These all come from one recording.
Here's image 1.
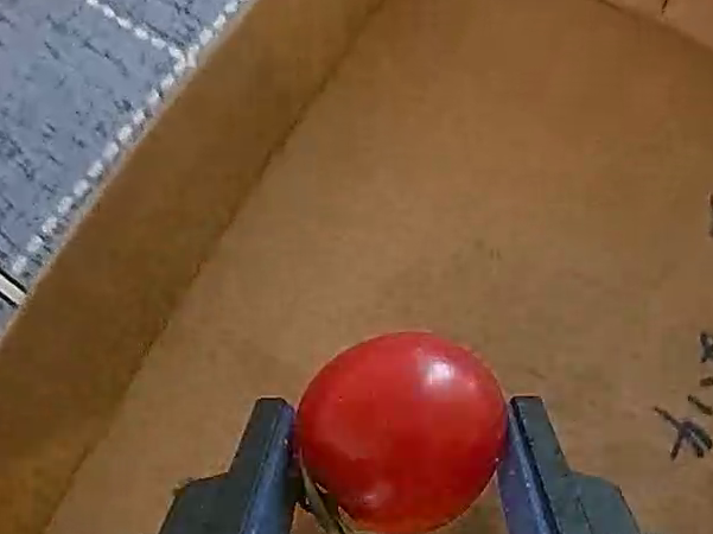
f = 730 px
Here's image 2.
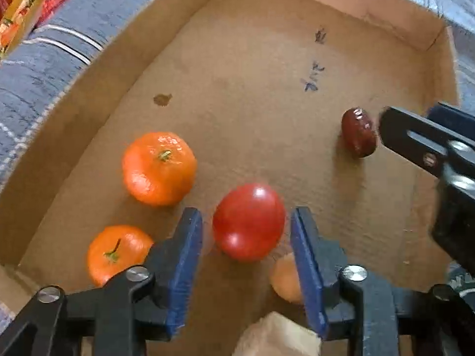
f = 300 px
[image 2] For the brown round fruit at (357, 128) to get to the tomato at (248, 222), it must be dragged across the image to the left.
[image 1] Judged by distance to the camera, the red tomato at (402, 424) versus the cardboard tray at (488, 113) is closer.
